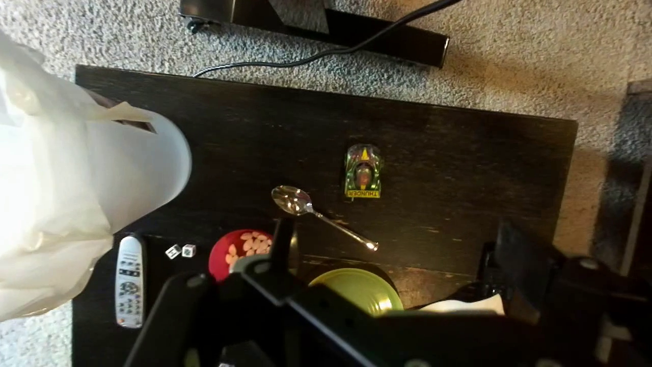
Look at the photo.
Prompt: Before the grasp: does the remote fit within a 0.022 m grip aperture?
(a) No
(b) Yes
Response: a

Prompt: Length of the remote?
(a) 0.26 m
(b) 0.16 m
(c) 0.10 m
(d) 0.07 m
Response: b

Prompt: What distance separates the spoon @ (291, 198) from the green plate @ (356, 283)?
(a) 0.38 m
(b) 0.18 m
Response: b

